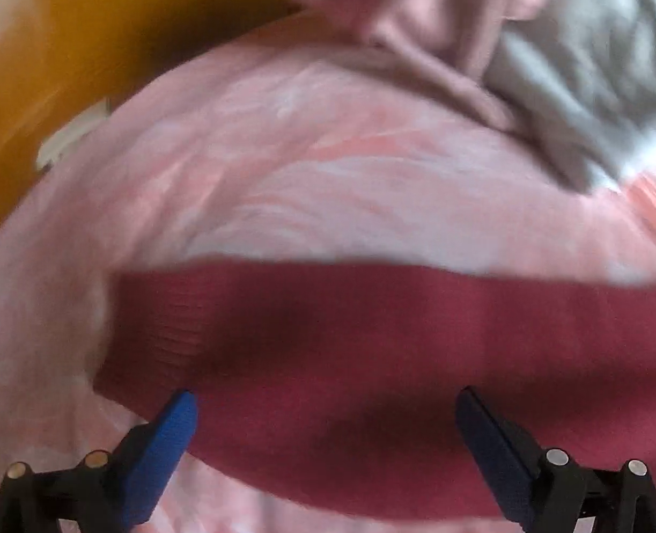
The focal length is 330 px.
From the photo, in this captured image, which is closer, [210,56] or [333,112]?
[333,112]

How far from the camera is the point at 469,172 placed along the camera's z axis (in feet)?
0.70

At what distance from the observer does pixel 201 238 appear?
19.5 cm

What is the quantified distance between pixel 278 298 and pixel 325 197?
0.253 feet

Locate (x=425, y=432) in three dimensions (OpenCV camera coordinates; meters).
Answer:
(0.043, 0.071, 0.125)

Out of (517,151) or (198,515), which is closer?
(198,515)

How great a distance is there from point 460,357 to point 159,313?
15.7 centimetres

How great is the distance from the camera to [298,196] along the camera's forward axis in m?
0.21

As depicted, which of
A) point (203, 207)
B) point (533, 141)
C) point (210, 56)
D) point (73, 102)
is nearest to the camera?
point (203, 207)

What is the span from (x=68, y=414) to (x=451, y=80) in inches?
14.55

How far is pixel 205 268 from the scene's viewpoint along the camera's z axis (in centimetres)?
17.7

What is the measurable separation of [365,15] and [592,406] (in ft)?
1.08

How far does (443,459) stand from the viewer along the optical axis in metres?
0.12

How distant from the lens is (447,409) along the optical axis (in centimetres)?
12.9

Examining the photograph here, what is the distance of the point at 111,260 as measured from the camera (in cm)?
19.3

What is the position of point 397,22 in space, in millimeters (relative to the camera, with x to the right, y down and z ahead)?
(57, -204, 213)

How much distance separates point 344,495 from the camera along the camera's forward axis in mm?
117

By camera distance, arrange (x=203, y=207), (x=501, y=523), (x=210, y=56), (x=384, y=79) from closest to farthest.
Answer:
(x=501, y=523)
(x=203, y=207)
(x=384, y=79)
(x=210, y=56)

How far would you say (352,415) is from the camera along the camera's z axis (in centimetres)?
13.1

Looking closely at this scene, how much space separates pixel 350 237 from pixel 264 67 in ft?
0.86

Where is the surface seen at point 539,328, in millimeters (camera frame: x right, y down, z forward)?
(112, 30, 146)

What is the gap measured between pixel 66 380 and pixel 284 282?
6.12 inches
